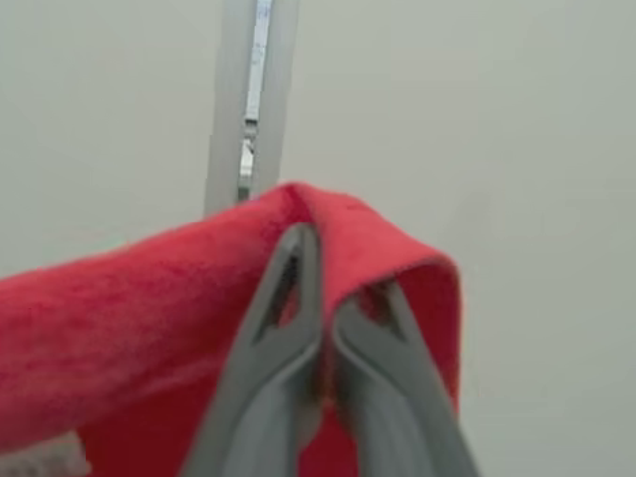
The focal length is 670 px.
Point column 72, row 164 — depth? Measure in inches.
Around 30.7 in
How far does the camera sit from point column 582, row 399? Measure in inches.
Around 30.4 in
the depth at point column 243, row 165? Measure in inches.
Around 30.4 in
Depth estimate for point column 300, row 10, please. Measure in inches.
Around 28.9 in
Estimate the distance from the camera to point column 110, row 3. Measure in inches.
Around 29.4 in
distance camera point column 187, row 82
Measure in inches.
Around 29.8 in
How much distance lies between point column 243, row 165 and point column 187, row 82, point to point? Measure in inches.
Around 4.5 in
